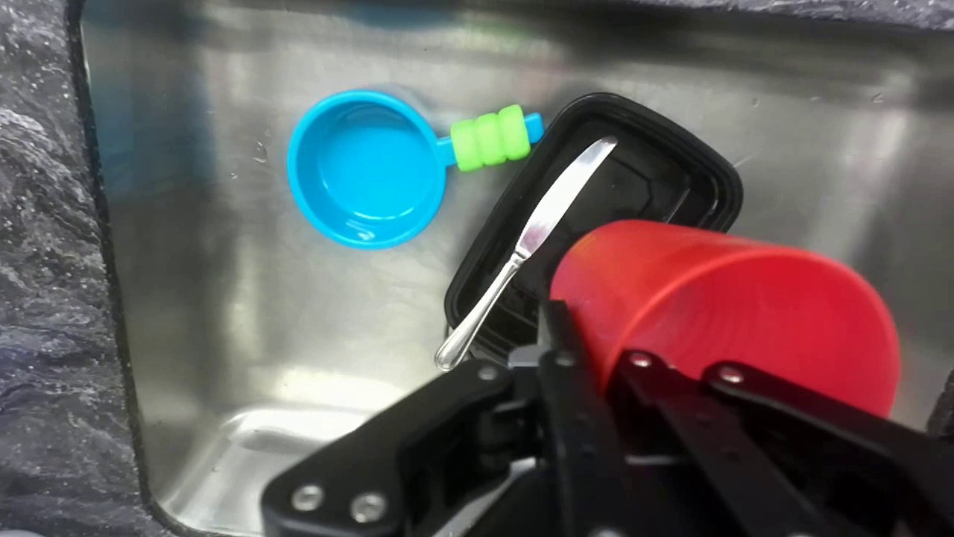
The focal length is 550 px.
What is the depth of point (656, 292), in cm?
13.0
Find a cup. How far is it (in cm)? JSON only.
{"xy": [744, 299], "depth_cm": 17.8}
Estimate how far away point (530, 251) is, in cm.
44.9
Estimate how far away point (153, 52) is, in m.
0.365
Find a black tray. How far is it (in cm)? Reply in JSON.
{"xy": [655, 164], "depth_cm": 42.0}
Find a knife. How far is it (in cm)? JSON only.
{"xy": [558, 202], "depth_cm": 43.9}
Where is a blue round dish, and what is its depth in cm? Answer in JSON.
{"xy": [364, 168], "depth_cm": 43.5}
